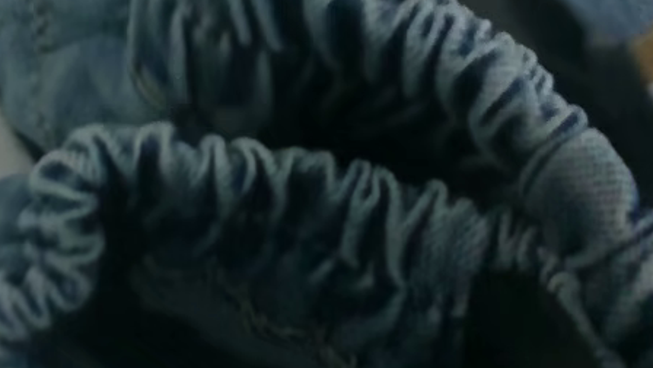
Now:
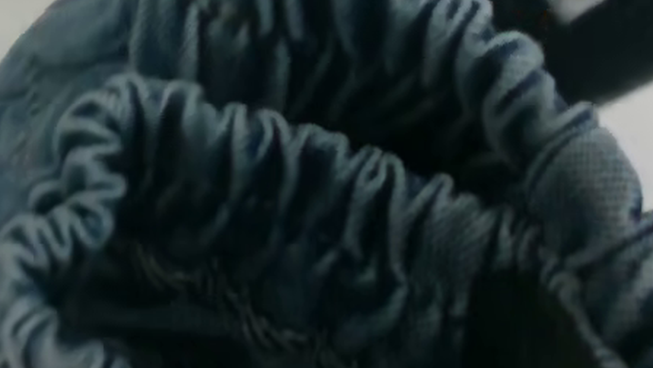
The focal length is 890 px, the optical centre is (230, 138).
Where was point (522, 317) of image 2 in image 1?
on the gripper
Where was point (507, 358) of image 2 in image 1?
on the gripper
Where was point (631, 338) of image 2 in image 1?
on the gripper
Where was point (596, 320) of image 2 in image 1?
on the gripper
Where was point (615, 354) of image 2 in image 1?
on the gripper
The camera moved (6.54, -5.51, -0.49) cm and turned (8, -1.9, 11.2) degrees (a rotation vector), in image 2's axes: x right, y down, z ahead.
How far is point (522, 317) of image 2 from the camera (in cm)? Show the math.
Same point in image 1: it moves with the camera, so can't triangulate
Estimated depth ~ 11.1 cm
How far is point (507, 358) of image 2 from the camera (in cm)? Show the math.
Same point in image 1: it moves with the camera, so can't triangulate
Estimated depth ~ 10.3 cm
